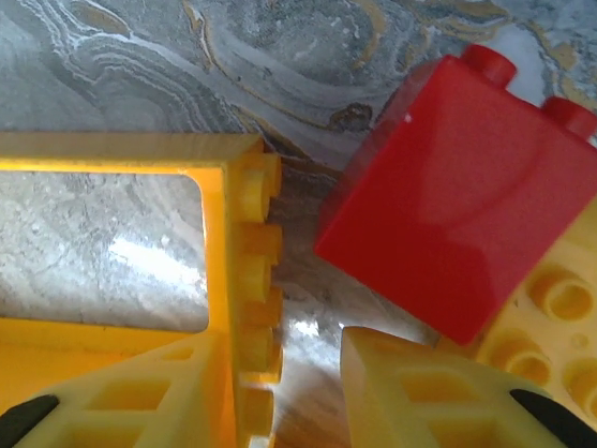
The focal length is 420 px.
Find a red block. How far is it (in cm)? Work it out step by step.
Location: (467, 179)
Endpoints: (396, 302), (524, 101)
Size in pixels = sqrt((524 - 396)**2 + (302 - 101)**2) = 238 px
Physical size ~ 3.8 cm
Depth = focal length * physical size / size in pixels = 420 * 3.8 / 238 = 6.7 cm
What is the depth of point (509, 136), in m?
0.063
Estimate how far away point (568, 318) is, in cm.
7.7
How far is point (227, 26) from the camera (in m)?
0.096
